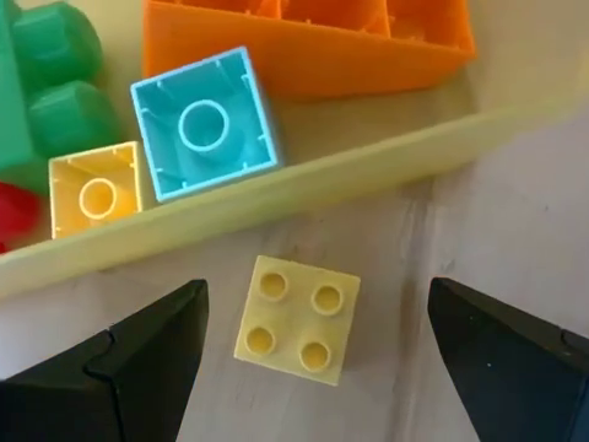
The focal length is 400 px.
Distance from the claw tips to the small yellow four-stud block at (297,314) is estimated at 0.5 in.
